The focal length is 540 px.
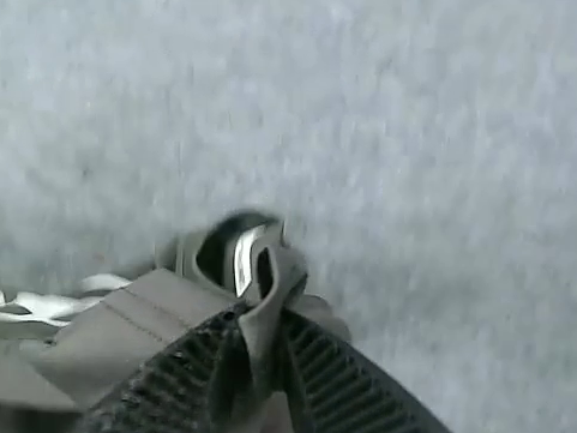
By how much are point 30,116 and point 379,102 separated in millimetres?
227

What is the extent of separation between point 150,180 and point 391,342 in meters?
0.18

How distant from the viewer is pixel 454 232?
0.33m

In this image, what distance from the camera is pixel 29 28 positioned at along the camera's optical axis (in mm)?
375

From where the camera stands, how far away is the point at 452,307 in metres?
0.32

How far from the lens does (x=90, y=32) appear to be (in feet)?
1.22

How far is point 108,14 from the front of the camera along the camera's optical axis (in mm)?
374

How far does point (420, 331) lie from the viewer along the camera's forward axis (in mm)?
316

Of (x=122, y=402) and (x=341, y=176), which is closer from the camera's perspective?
(x=122, y=402)

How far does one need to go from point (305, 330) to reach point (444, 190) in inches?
9.25

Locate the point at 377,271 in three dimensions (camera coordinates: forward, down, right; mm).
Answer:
(325, 33, 53)

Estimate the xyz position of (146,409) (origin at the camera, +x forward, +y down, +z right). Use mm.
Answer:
(92, 33, -24)

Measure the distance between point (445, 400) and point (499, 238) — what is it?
0.10 metres

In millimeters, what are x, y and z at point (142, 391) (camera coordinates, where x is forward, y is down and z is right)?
(97, 31, -26)

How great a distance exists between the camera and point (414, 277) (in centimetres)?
32.3

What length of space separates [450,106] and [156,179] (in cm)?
19.2

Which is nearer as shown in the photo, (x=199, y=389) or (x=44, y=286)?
(x=199, y=389)

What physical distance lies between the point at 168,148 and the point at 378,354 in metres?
0.18

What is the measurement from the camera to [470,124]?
342 millimetres

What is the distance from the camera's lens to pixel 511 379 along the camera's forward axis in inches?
12.09
